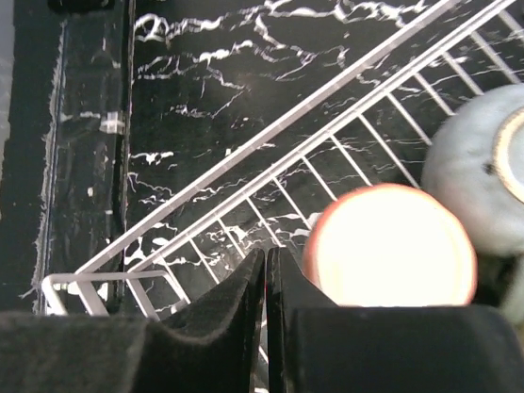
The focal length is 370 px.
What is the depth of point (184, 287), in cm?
32.2
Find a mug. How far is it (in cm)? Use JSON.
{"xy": [385, 246], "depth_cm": 17.3}
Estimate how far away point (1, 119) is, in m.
0.370
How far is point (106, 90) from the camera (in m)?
0.362
